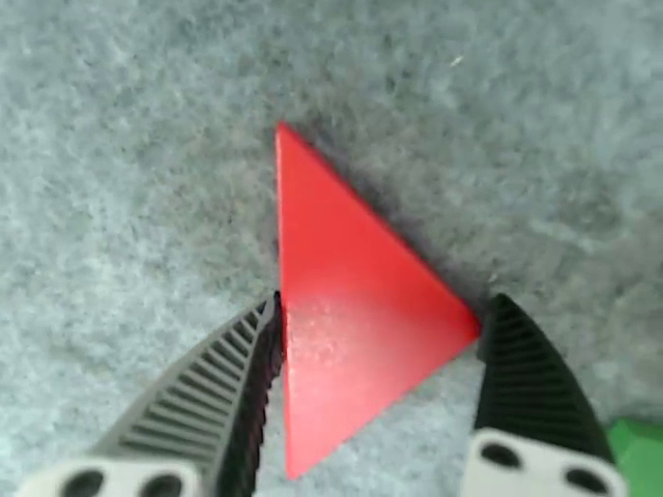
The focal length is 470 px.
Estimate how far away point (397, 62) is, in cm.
9.8
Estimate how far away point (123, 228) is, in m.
0.114
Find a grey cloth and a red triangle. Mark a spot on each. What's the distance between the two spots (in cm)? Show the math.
Grey cloth: pixel (495, 126), depth ≈ 10.3 cm
Red triangle: pixel (374, 321), depth ≈ 11.1 cm
Difference across the image ≈ 5.1 cm
Depth difference = 11.1 - 10.3 = 0.8 cm
Total distance = sqrt(difference across the image^2 + depth difference^2) = sqrt(5.1^2 + 0.8^2) = 5.2 cm
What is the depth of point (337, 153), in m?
0.106
